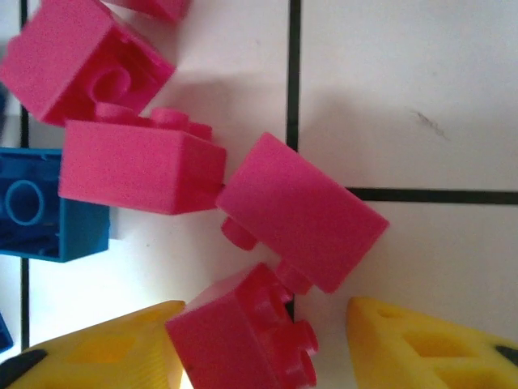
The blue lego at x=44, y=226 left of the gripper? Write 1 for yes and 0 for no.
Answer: 1
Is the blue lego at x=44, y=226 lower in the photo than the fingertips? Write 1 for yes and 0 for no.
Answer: 0
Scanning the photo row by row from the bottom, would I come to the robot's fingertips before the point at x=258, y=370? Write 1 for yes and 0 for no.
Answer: 0
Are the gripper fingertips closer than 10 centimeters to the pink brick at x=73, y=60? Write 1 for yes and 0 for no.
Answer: 1
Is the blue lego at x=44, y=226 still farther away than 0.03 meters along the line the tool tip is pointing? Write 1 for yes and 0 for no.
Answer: 0
